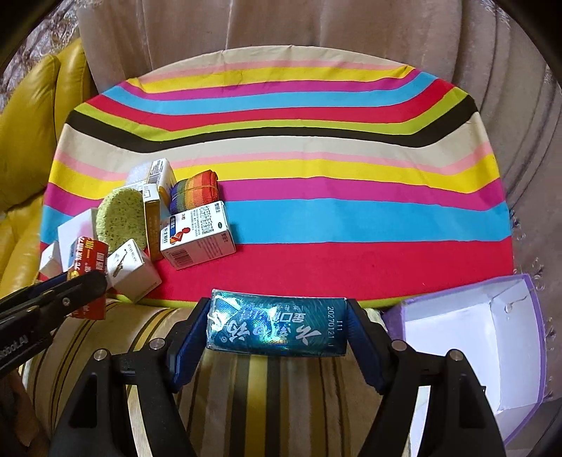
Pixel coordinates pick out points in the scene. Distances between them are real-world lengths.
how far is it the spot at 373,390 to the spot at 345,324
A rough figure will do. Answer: 6 centimetres
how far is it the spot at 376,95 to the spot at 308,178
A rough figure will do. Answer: 38 centimetres
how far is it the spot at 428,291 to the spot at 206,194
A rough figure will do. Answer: 26 centimetres
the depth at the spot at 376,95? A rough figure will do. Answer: 41 centimetres
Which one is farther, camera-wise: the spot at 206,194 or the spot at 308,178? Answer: the spot at 308,178
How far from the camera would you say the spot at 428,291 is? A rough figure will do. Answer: 18 centimetres
